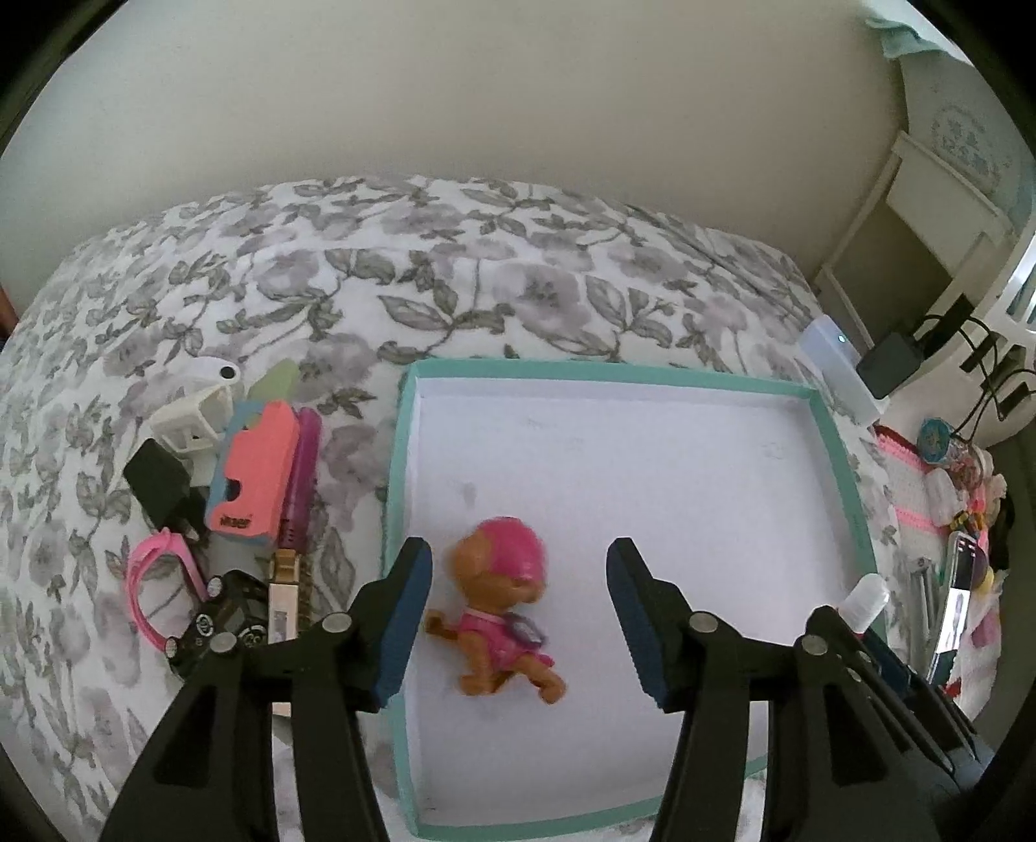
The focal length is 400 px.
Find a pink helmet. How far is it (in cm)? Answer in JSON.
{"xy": [519, 556], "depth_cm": 14.9}
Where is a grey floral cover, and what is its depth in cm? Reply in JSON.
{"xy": [354, 279], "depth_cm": 26.7}
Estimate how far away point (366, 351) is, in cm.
23.6
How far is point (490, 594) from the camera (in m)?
0.148
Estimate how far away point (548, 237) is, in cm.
31.7
